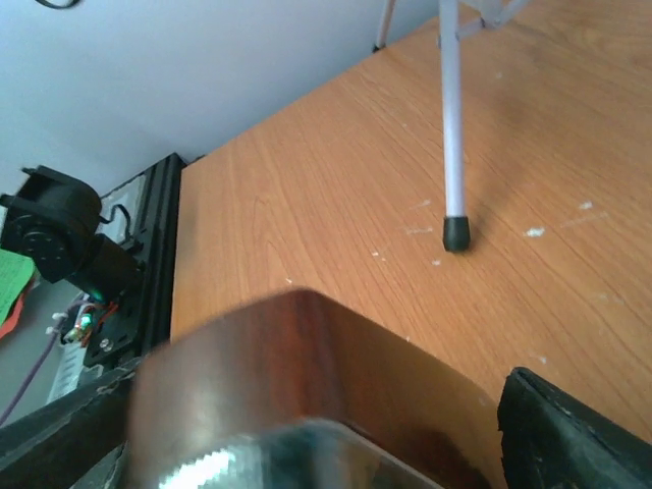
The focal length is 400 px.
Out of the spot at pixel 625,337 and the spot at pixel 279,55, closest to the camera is the spot at pixel 625,337.
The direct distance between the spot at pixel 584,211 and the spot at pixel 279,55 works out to 53 centimeters.
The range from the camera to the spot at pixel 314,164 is 47 centimeters.
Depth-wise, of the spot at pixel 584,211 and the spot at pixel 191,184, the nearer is the spot at pixel 584,211.
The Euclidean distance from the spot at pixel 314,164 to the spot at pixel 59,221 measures 27 centimeters.
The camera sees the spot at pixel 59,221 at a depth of 37 centimeters.
